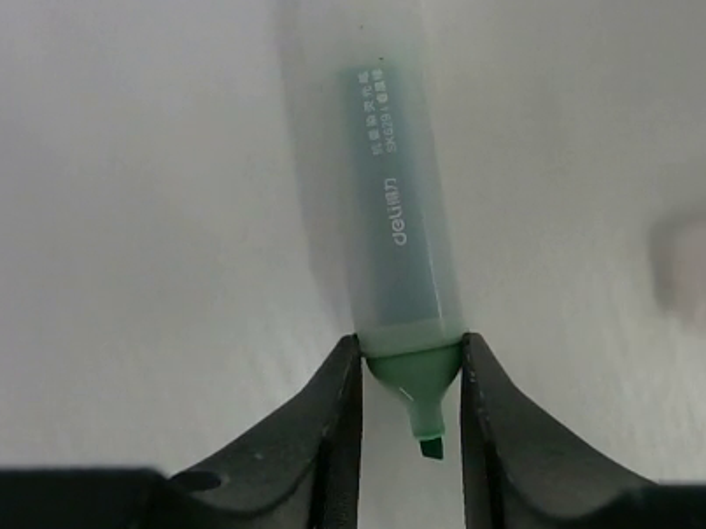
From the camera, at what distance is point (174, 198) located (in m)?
0.160

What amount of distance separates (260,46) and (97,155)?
4.5 cm

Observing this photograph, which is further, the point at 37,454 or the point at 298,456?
the point at 37,454

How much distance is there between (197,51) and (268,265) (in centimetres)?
5.0

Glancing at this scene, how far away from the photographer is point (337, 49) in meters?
0.145

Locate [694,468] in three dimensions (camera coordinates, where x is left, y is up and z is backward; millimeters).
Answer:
(-79, -47, -151)

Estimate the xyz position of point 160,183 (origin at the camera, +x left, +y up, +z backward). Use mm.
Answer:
(43, 18, -160)

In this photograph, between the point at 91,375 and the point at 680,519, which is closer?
the point at 680,519

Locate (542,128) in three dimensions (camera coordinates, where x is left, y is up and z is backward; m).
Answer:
(-0.041, 0.030, -0.146)

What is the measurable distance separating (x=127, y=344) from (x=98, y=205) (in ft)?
0.107

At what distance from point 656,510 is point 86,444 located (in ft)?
0.524

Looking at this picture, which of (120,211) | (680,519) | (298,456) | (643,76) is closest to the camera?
(680,519)

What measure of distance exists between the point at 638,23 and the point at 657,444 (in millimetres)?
94

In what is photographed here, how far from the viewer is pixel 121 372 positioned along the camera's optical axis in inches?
6.57

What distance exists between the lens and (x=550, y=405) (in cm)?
15.3

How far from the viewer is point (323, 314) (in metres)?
0.158

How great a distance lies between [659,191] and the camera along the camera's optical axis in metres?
0.144

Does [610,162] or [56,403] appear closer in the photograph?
[610,162]

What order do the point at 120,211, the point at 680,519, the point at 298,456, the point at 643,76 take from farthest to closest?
the point at 120,211 → the point at 643,76 → the point at 298,456 → the point at 680,519

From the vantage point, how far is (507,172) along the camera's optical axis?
0.148 metres

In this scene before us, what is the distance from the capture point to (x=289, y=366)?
16.1cm

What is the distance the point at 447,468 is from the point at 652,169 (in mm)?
82

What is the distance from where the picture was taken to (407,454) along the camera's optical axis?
16.0 centimetres
